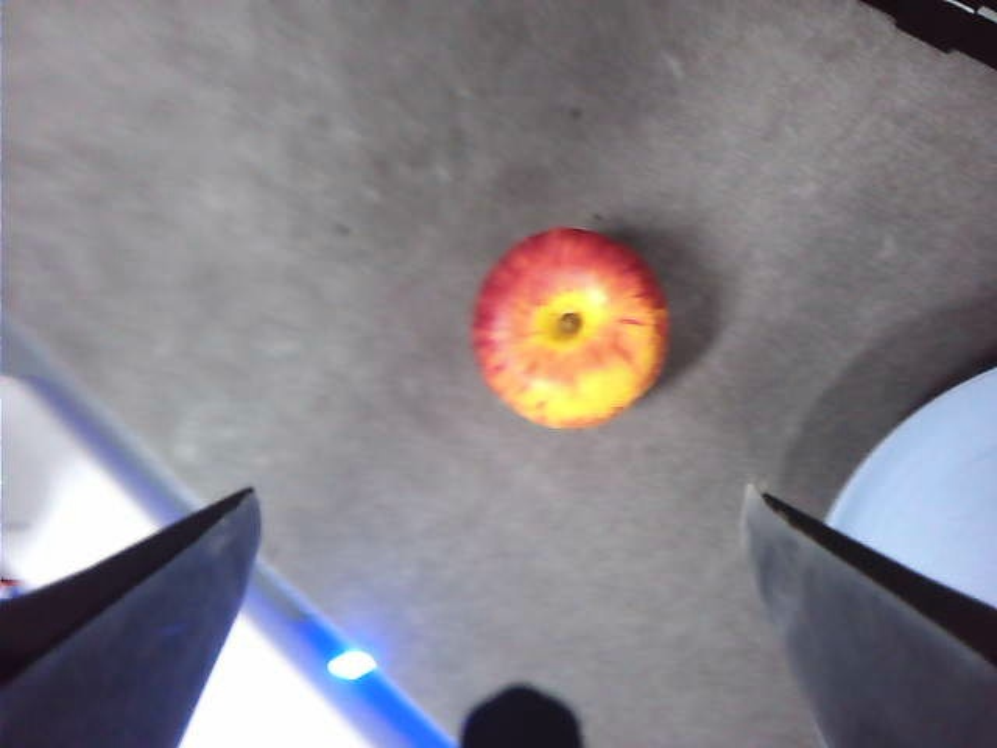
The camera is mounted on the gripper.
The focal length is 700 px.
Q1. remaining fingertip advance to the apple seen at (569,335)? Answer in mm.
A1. approximately 113 millimeters

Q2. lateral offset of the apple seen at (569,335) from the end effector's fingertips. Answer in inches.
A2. right 0.8 inches

